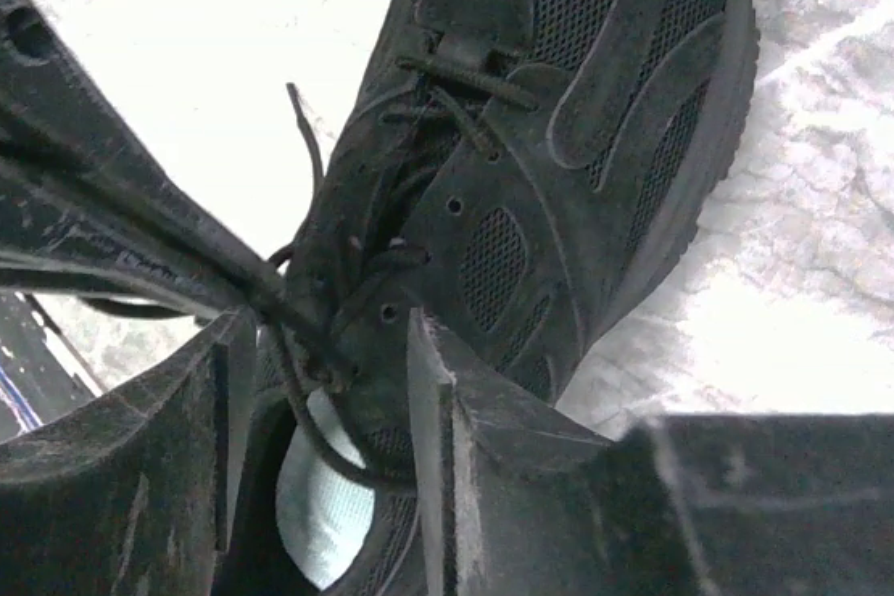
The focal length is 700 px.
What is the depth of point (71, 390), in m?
0.407
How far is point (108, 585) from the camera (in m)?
0.063
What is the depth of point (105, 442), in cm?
7.8
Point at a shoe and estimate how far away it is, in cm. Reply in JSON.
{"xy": [538, 142], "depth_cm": 16.9}
